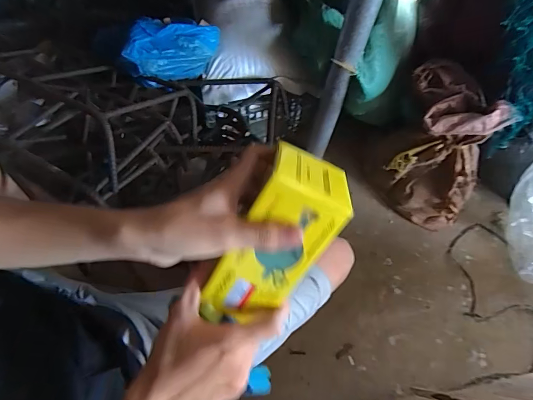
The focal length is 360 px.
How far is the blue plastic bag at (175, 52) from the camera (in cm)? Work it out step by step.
Opposite edges: (120, 51), (217, 50)
Physical size ≈ 24.5 cm
Apparent size = √((217 - 120)² + (51 - 50)²) = 97 px
Depth = focal length · physical size / apparent size = 360 · 24.5 / 97 = 90.9 cm
